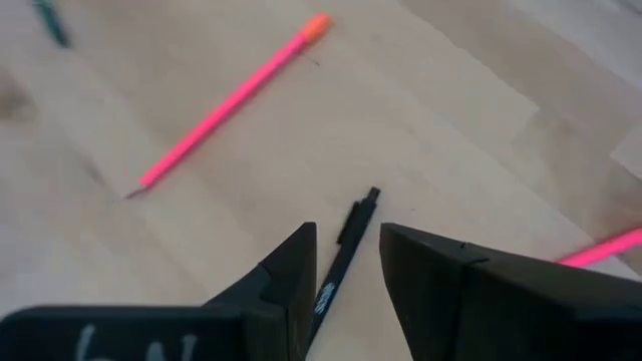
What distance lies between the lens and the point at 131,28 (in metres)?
0.25

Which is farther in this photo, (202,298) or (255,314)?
(202,298)

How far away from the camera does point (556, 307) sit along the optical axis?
0.04m

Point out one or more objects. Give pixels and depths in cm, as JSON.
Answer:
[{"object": "black pen", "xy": [345, 250], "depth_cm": 20.8}, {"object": "long pink pencil", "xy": [226, 105], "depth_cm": 23.1}]

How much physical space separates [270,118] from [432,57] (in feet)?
0.40

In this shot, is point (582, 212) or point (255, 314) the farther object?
point (582, 212)

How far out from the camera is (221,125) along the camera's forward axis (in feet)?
0.76

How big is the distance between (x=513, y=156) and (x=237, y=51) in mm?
206

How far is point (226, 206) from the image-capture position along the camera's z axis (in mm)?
222

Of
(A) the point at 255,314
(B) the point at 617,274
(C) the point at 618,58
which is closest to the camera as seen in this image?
(A) the point at 255,314

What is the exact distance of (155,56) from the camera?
246mm

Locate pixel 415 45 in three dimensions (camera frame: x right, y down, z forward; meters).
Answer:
(0.069, -0.096, 0.230)

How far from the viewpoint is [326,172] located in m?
0.22

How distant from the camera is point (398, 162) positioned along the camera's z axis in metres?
0.22

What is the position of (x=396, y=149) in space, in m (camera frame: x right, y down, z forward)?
(0.052, -0.021, 0.219)

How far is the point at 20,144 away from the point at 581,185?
39.6cm

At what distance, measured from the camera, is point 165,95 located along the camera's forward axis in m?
0.24

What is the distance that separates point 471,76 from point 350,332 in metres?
0.19
